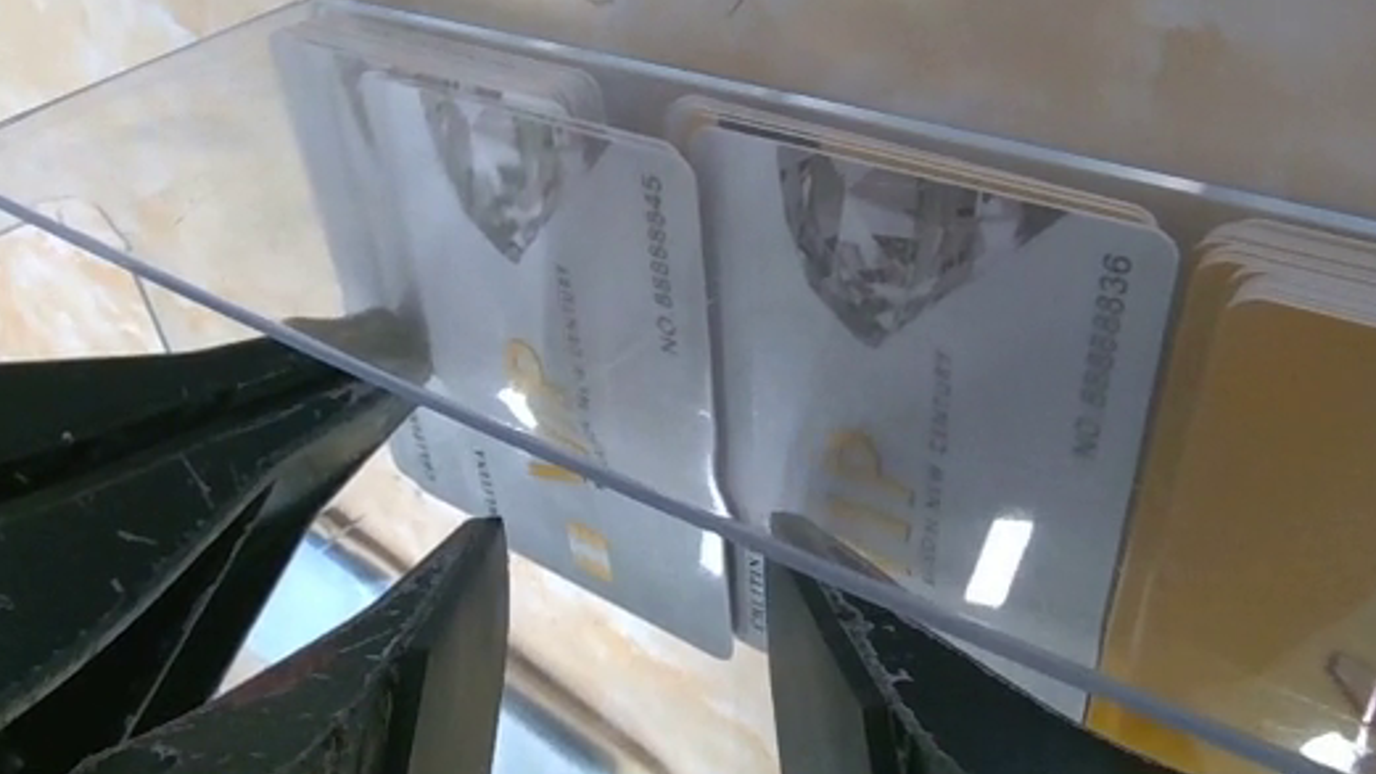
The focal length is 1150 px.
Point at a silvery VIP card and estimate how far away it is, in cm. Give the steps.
Position in the image: (941, 315)
Opposite edges: (717, 340), (1138, 450)
Size in pixels = √((1138 − 717)² + (450 − 340)²) = 435 px
Actual size ≈ 5.0 cm
Distance from the camera = focal length × actual size / size in pixels = 1150 × 5.0 / 435 = 13.2 cm
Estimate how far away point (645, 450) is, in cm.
15.8
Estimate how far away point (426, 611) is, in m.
0.105
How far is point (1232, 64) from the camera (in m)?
0.101
